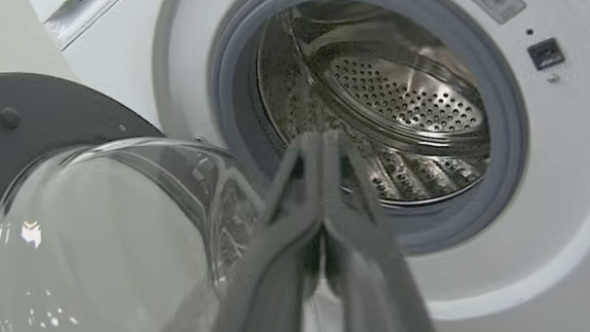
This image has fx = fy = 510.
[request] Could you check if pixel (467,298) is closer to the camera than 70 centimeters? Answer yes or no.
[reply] yes
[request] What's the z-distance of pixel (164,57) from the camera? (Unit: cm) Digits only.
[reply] 58.4
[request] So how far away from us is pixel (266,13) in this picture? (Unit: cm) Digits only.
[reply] 48.9
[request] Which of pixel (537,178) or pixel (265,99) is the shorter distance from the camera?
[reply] pixel (537,178)
